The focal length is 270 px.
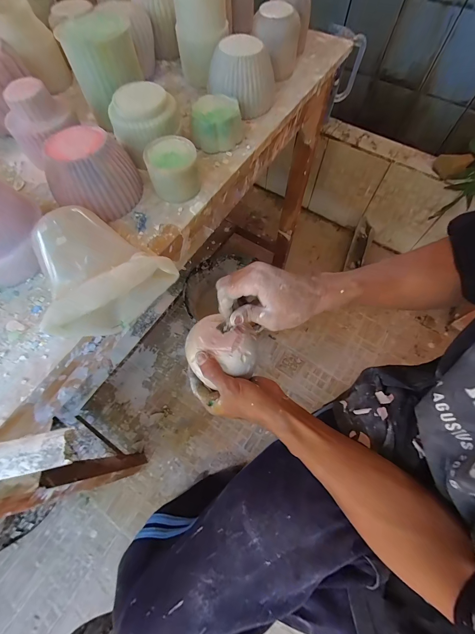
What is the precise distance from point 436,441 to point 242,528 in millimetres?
230

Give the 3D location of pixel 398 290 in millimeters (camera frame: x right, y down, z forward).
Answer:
(198, -33, 337)

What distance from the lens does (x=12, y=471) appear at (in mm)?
225

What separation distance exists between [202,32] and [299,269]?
89.1 cm

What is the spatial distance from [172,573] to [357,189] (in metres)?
1.282

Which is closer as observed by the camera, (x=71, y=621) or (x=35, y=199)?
(x=35, y=199)

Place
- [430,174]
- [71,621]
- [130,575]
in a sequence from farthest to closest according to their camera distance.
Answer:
[430,174], [71,621], [130,575]

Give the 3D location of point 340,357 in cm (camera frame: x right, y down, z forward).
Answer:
(38.9, 15.3, 103.6)

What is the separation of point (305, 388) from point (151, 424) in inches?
21.93

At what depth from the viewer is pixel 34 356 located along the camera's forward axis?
0.919 ft

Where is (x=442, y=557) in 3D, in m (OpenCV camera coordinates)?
(0.191, 0.224, 0.258)

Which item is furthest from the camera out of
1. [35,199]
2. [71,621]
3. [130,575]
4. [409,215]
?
[409,215]

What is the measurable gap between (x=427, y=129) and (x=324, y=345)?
1174 millimetres

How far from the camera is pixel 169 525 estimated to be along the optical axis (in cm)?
39.4

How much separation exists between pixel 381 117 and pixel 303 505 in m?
1.679

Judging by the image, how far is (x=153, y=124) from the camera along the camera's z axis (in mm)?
341

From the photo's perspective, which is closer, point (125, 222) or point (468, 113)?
point (125, 222)

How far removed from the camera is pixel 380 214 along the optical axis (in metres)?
1.151

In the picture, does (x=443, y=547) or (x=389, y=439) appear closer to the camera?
(x=443, y=547)

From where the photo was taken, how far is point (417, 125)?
50.78 inches

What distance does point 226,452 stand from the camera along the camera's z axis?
91.4cm

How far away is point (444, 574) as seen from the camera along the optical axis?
0.833 ft

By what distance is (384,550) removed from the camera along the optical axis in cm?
27.9
